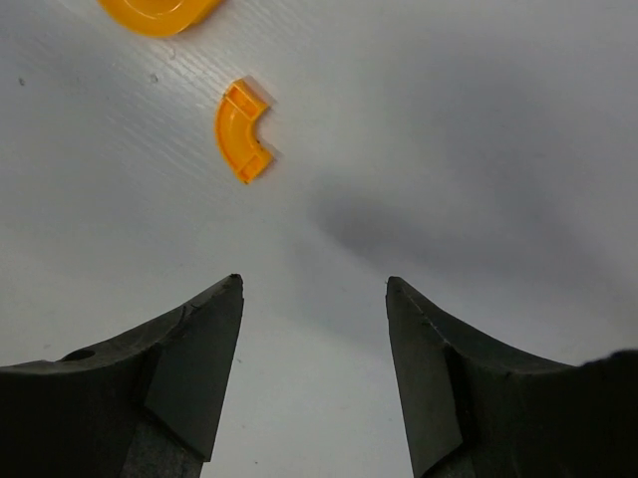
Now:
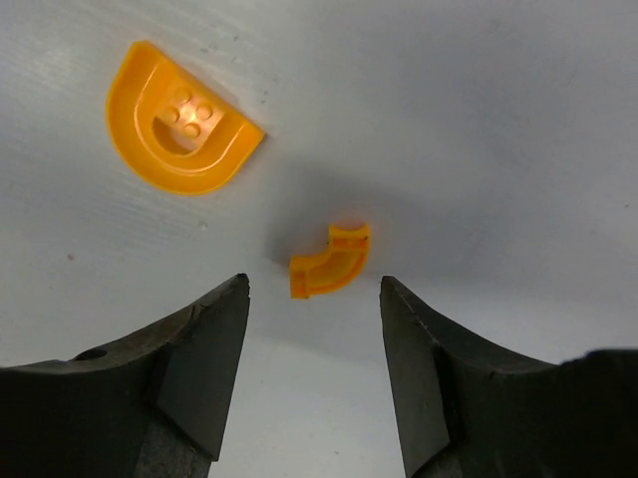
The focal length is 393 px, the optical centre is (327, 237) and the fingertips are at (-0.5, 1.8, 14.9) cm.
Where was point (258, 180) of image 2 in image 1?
[217, 40]
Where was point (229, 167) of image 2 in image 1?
[190, 14]
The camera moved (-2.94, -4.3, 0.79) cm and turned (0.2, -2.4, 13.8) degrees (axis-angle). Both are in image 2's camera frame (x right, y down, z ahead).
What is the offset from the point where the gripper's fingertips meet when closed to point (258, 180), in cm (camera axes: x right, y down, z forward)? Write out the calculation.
Same point in image 1: (217, 40)
Lens distortion: small
Corrected for the turn = (217, 40) rotated by (-0.2, 2.4, -13.8) degrees = (192, 74)
Disparity in y = 74 − 180 = -106 px
Pixels from centre = 74 − 237 = -163 px
Depth = (focal length × move down − pixels from centre × move ahead) ÷ disparity = (393 × (-4.3) − (-163) × 0.79) ÷ (-106) = (-1689.9 − (-128.77)) ÷ (-106) = -1561.13 ÷ (-106) = 14.7 cm
Right of the camera = (x − centre x) × depth ÷ focal length = (258 − 327) × 14.7 ÷ 393 = -2.6 cm
Down from the camera = (y − centre y) × depth ÷ focal length = (180 − 237) × 14.7 ÷ 393 = -2.1 cm
Offset = (right, down, depth) − fingertips = (-2.6, -2.1, 14.7) − (-0.5, 1.8, 14.9) = (-2.1, -3.9, -0.2) cm
Would closing now pinch that exact spot? no
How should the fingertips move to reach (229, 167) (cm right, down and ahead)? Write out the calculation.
Same point in image 1: (190, 14)
Lens distortion: small
Corrected for the turn = (190, 14) rotated by (-0.2, 2.4, -13.8) degrees = (160, 56)
Disparity in y = 56 − 167 = -111 px
Pixels from centre = 56 − 237 = -181 px
Depth = (focal length × move down − pixels from centre × move ahead) ÷ disparity = (393 × (-4.3) − (-181) × 0.79) ÷ (-111) = (-1689.9 − (-142.99)) ÷ (-111) = -1546.91 ÷ (-111) = 13.9 cm
Right of the camera = (x − centre x) × depth ÷ focal length = (229 − 327) × 13.9 ÷ 393 = -3.5 cm
Down from the camera = (y − centre y) × depth ÷ focal length = (167 − 237) × 13.9 ÷ 393 = -2.5 cm
Offset = (right, down, depth) − fingertips = (-3.5, -2.5, 13.9) − (-0.5, 1.8, 14.9) = (-3.0, -4.3, -1.0) cm
Would closing now pinch that exact spot? no
